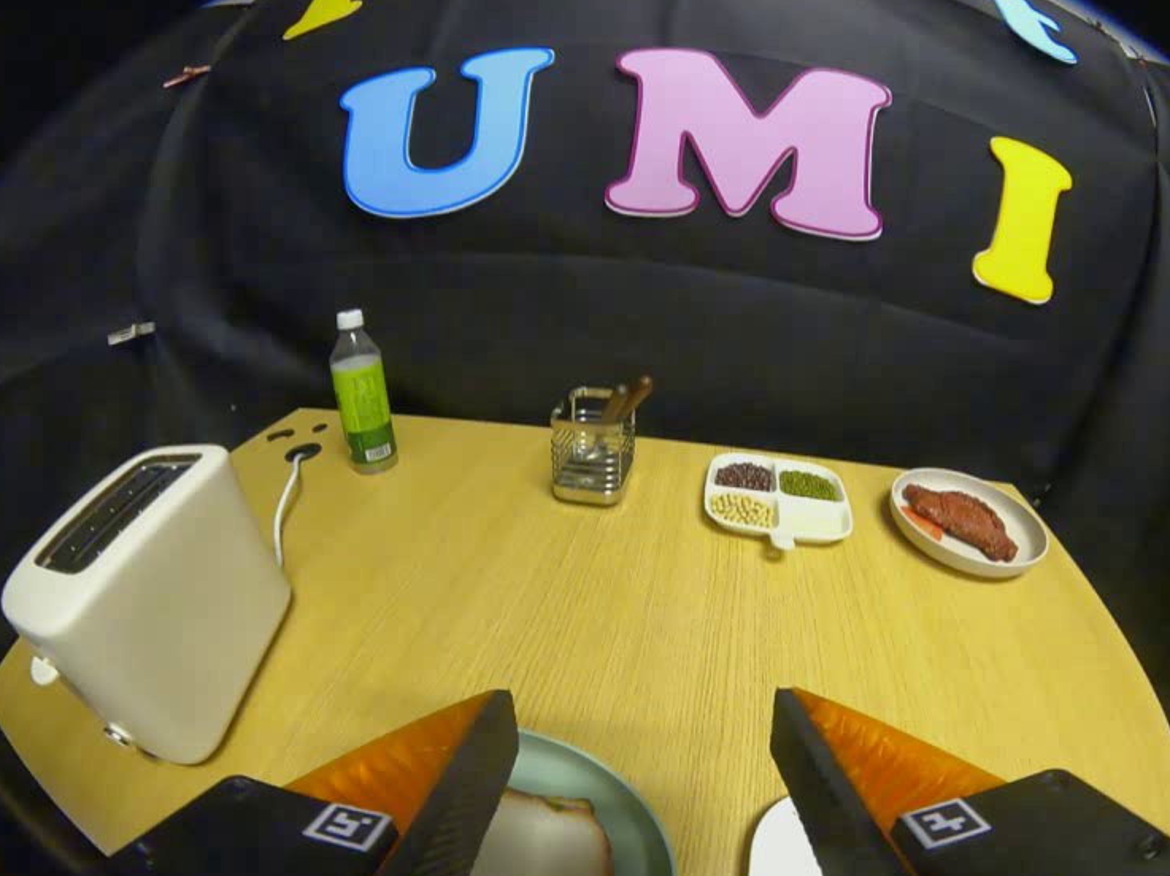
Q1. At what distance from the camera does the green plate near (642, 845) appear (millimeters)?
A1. about 216mm

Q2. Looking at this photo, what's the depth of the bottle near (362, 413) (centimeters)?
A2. about 51.2cm

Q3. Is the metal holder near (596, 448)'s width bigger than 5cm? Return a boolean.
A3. true

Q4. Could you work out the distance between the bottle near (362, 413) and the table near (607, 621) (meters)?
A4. about 0.384m

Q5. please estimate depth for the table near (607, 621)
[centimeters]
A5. about 38.8cm

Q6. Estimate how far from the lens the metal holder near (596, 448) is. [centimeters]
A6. about 50.9cm

